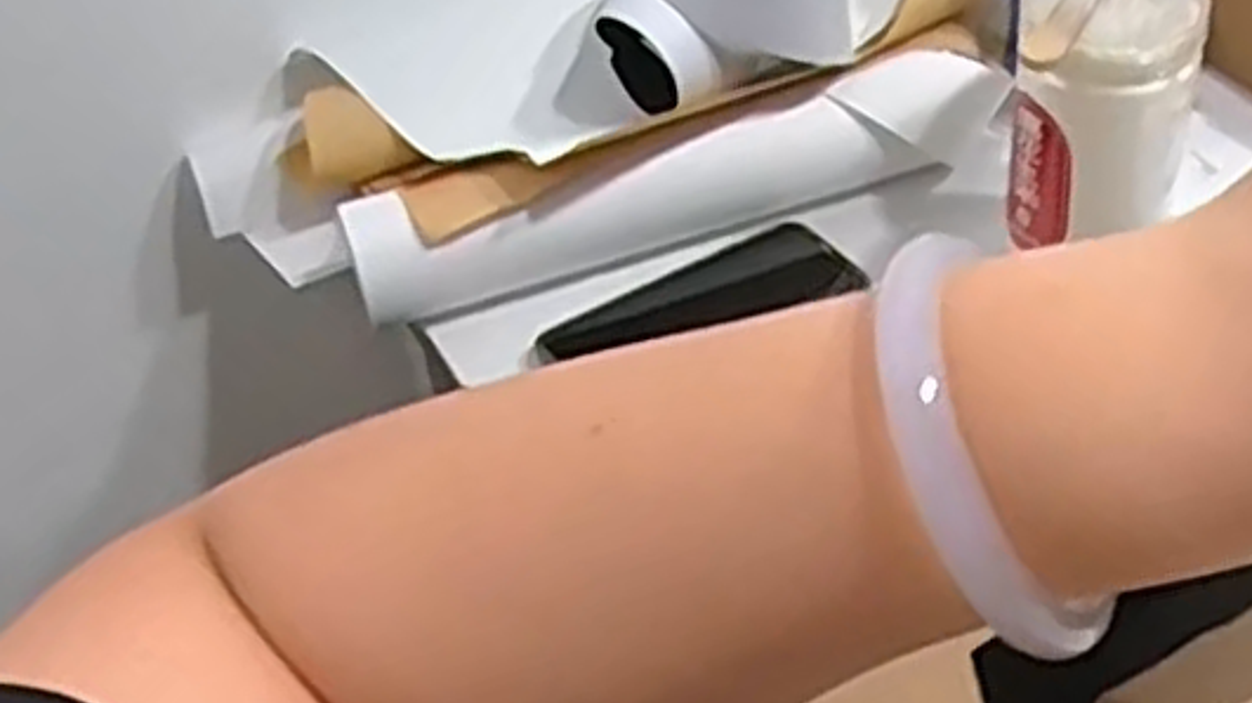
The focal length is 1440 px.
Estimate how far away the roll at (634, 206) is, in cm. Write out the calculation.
Opposite edges: (351, 265), (1006, 92)
True size ≈ 35.6 cm
Size in pixels = √((1006 - 351)² + (265 - 92)²) = 677 px
Distance from the camera = focal length · true size / size in pixels = 1440 · 35.6 / 677 = 75.7 cm
